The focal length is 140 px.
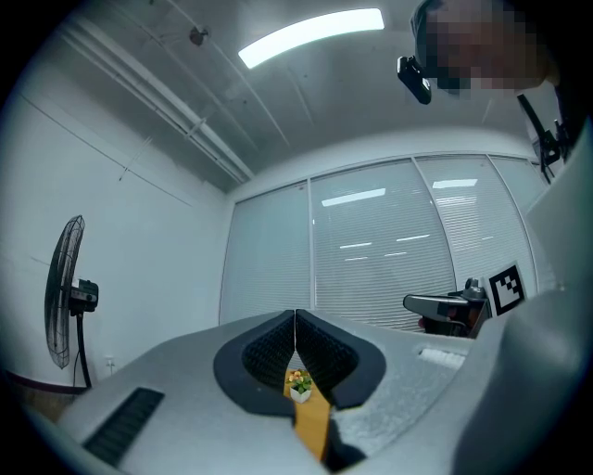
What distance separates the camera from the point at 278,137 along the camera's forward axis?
6.915ft

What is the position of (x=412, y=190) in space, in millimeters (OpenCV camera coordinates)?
(1031, -421, 1001)

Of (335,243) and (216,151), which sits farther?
(216,151)

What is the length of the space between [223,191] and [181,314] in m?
1.822

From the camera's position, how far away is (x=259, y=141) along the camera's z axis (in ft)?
7.054

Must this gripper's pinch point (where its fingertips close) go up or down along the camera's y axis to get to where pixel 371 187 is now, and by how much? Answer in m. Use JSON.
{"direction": "up", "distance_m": 0.521}

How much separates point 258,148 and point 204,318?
2.568 metres

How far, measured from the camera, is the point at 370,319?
33.39 inches

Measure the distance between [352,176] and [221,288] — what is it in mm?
1903

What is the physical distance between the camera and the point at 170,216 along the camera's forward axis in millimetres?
1261

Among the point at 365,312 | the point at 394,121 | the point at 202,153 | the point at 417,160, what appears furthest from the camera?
the point at 202,153

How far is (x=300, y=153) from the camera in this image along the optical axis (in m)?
1.707

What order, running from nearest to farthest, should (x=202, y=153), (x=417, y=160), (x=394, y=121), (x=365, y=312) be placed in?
(x=365, y=312), (x=417, y=160), (x=394, y=121), (x=202, y=153)

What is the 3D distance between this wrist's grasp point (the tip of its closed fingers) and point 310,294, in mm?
1052

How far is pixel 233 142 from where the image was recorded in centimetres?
206.4

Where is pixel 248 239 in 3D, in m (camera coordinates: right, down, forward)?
(-0.550, 0.021, 1.558)

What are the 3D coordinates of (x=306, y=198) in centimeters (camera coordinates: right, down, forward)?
(9.9, -40.7, 142.6)

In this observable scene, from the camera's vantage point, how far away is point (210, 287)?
1.479 metres

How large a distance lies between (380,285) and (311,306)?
54.5 centimetres

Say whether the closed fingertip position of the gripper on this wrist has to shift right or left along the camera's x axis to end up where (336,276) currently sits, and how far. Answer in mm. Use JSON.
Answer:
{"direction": "right", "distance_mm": 306}

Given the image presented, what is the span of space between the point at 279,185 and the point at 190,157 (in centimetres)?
143.8

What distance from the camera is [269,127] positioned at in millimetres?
1962

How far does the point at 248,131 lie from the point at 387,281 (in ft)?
8.824

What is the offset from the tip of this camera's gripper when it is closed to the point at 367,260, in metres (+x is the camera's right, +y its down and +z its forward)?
(0.534, 0.117, 0.890)

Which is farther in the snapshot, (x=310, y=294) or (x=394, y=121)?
(x=394, y=121)

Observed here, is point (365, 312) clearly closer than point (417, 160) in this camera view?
Yes

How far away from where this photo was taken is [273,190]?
1.661 metres
